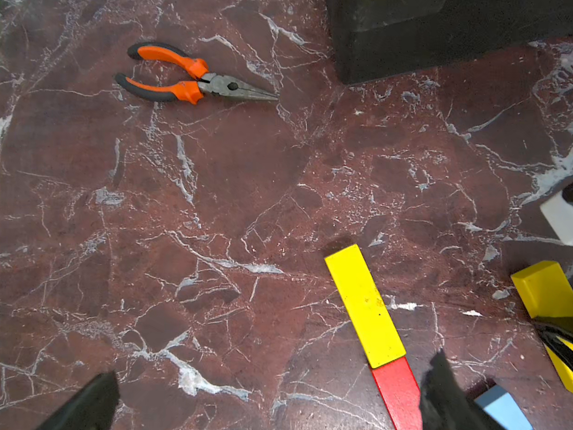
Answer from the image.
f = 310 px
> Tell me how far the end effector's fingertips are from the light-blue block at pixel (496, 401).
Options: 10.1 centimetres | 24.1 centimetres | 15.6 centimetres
24.1 centimetres
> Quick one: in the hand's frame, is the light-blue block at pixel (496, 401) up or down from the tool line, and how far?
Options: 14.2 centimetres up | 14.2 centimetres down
14.2 centimetres down
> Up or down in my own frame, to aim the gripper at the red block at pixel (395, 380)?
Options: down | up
down
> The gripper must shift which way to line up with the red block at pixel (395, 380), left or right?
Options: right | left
right
